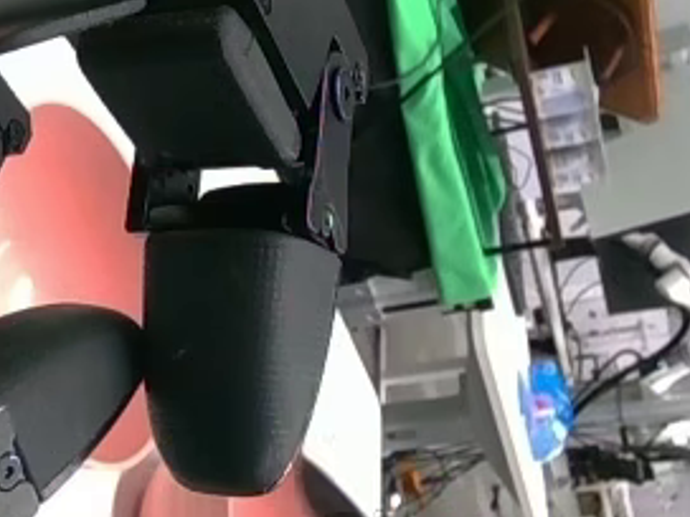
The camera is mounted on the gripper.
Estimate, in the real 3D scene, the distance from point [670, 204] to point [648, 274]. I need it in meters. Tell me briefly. Straight-line distance, point [670, 204] to point [648, 274]: 1.56 m.
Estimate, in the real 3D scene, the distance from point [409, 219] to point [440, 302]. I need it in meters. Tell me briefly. Straight-line distance, point [409, 219] to point [440, 302]: 0.13 m.
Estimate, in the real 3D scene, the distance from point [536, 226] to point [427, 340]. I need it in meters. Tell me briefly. Straight-line distance, point [536, 226] to point [427, 340]: 2.06 m.
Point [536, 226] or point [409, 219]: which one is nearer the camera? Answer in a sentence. Between point [536, 226] and point [409, 219], the one that comes first in depth is point [409, 219].
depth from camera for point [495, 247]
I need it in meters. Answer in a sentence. Seen from the camera, point [495, 247] lies at a depth of 1.21 m.
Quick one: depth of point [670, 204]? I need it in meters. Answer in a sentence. From the lens, point [670, 204] is about 1.55 m away.
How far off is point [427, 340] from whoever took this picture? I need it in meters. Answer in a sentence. Point [427, 340] lies at roughly 3.55 m from the camera.
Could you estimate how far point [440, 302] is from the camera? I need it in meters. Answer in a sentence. The scene depth at point [440, 302] is 1.24 m.
